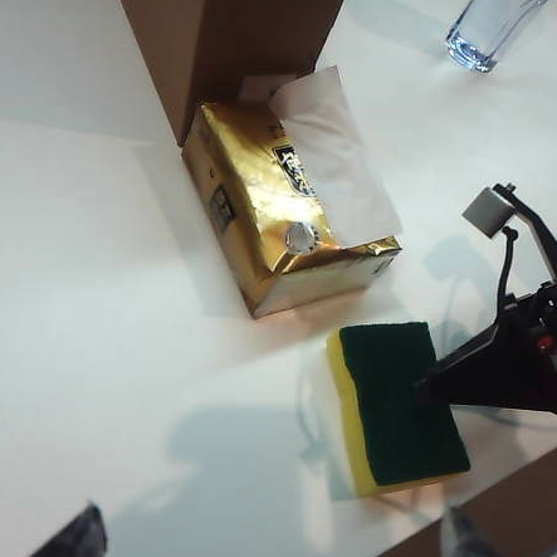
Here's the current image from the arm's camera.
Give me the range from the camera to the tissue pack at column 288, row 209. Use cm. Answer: about 35.4 cm
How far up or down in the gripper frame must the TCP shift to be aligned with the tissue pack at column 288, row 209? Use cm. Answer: down: 4.3 cm
